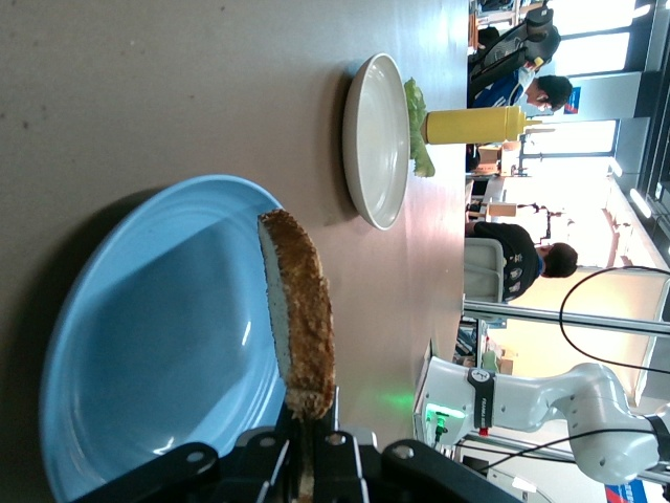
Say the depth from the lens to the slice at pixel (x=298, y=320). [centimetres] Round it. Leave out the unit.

13

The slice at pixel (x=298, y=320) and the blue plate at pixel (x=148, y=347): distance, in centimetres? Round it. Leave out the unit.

12

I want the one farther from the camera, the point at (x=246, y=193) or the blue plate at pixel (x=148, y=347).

point at (x=246, y=193)

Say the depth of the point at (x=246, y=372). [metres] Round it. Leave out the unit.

0.28

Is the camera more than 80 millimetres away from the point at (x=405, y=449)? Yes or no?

yes

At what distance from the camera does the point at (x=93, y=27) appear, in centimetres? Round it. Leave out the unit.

18

